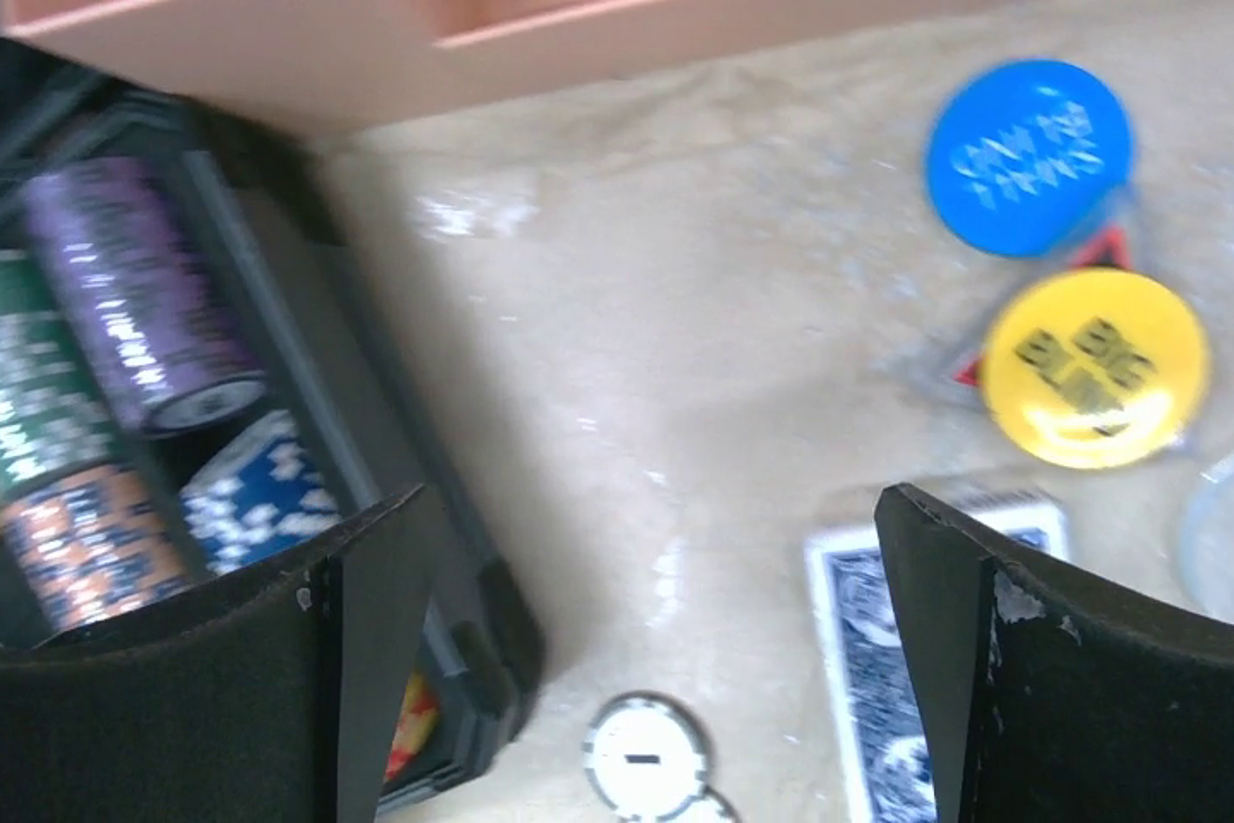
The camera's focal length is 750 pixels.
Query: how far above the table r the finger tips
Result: 77 millimeters
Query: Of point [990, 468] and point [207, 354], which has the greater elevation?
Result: point [207, 354]
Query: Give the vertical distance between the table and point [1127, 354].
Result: 18 millimeters
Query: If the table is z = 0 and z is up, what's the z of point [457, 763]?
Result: 54 millimeters
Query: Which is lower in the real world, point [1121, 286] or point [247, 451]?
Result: point [1121, 286]
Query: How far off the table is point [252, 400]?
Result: 53 millimeters
